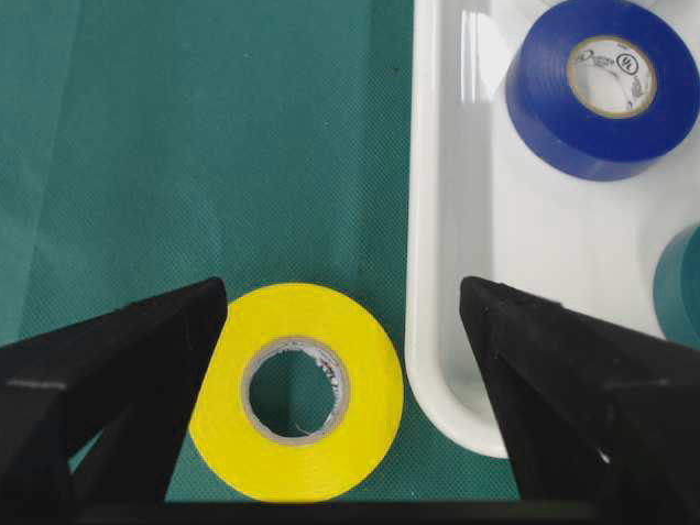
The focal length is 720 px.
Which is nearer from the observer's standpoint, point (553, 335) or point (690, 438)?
point (690, 438)

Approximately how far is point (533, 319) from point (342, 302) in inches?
5.33

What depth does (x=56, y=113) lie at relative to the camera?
0.274 meters

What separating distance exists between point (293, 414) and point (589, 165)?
0.484ft

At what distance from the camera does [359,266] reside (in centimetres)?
27.2

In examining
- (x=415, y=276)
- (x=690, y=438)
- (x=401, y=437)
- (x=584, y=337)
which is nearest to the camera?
(x=690, y=438)

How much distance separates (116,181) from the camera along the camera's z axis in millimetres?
270

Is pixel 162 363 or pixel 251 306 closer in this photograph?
pixel 162 363

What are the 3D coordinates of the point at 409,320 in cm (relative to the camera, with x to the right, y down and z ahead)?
(1.9, 1.9, 22.7)

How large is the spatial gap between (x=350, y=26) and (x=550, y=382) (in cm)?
22.9

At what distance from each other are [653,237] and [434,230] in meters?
0.109

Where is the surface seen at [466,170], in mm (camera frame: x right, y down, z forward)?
(46, -37, 286)

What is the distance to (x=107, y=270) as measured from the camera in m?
0.260

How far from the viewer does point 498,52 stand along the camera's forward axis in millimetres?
304

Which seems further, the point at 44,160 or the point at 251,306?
the point at 44,160

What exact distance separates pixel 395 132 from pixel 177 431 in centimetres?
18.7

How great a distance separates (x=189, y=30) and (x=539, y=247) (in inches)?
6.51

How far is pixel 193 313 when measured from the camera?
0.439ft

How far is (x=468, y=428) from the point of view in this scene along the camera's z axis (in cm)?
21.8

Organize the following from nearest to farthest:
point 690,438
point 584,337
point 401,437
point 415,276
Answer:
1. point 690,438
2. point 584,337
3. point 415,276
4. point 401,437

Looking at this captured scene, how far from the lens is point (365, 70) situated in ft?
0.969

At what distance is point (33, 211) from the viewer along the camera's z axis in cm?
26.3

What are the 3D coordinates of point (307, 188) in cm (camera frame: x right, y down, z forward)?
(-1.6, -2.9, 27.8)
